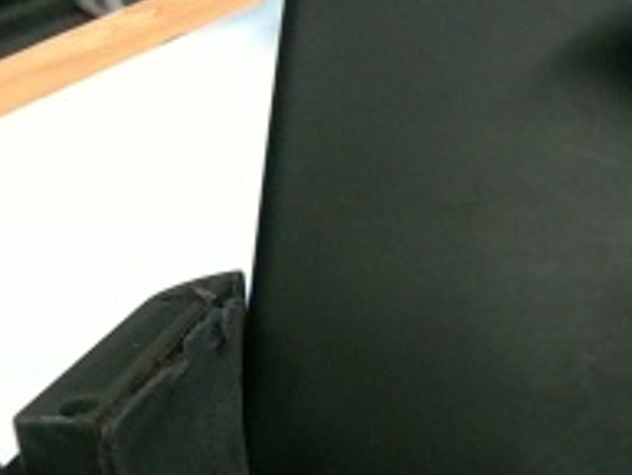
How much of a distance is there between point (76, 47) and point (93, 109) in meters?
0.11

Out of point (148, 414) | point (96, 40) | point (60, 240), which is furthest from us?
point (96, 40)

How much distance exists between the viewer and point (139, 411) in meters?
0.07

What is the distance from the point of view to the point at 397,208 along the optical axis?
0.351 feet

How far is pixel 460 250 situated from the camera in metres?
0.10

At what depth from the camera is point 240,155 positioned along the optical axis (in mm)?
364

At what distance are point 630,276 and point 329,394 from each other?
1.77 inches

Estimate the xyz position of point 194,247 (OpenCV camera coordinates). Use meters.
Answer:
(-0.049, 0.005, 0.318)

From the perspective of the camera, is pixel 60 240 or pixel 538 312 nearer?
pixel 538 312

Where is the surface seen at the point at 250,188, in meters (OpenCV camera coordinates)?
(-0.028, -0.022, 0.343)

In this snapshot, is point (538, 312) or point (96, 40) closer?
point (538, 312)

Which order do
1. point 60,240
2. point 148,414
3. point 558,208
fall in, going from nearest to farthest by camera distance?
point 148,414 < point 558,208 < point 60,240

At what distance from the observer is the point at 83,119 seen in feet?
1.31

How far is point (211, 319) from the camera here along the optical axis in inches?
3.62

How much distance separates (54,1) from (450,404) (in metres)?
2.10

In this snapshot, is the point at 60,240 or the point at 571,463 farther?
the point at 60,240

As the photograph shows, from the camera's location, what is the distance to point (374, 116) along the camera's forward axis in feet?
0.38

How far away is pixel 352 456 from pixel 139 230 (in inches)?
9.82

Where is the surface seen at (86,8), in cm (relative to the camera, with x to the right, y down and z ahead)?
(-54.0, -55.4, 191.9)

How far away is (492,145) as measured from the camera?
10.7 cm

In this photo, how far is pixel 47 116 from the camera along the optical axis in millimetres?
407

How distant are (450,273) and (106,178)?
0.29 metres

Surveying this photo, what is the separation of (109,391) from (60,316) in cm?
23.7
